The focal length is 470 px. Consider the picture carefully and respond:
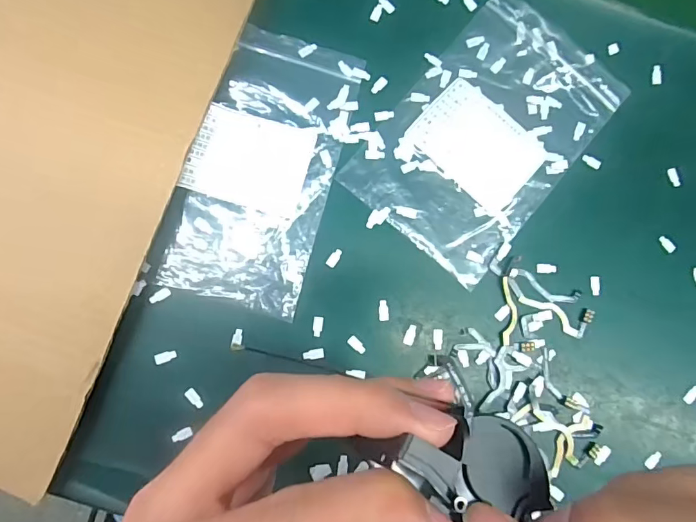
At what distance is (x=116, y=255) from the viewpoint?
240mm

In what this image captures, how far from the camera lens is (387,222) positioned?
0.264 meters

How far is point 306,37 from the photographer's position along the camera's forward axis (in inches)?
10.91

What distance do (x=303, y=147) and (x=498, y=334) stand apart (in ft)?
0.493

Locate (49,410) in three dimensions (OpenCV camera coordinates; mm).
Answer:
(-145, 73, 228)

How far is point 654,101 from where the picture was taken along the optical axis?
282mm

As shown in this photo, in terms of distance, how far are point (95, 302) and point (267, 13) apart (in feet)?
0.615

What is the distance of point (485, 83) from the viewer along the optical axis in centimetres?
27.9

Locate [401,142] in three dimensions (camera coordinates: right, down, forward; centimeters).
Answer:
(3.1, -6.8, 27.1)

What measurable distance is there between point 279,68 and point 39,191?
14.7 cm

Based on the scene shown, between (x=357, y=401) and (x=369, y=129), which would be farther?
(x=369, y=129)

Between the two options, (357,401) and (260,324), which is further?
(260,324)

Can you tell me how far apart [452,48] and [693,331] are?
215 mm

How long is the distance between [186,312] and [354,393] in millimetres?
155

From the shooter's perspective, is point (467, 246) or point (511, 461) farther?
point (467, 246)

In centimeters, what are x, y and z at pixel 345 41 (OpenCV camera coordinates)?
(-0.1, -12.9, 27.8)

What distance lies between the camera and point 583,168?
0.277 metres

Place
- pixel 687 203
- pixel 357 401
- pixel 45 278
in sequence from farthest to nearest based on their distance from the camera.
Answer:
pixel 687 203
pixel 45 278
pixel 357 401

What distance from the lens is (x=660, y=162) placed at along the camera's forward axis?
280 millimetres

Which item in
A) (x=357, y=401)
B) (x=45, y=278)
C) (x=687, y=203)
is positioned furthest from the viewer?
(x=687, y=203)

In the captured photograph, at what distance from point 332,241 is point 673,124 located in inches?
8.56

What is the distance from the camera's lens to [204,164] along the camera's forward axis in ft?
0.855

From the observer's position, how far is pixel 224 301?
0.253 metres
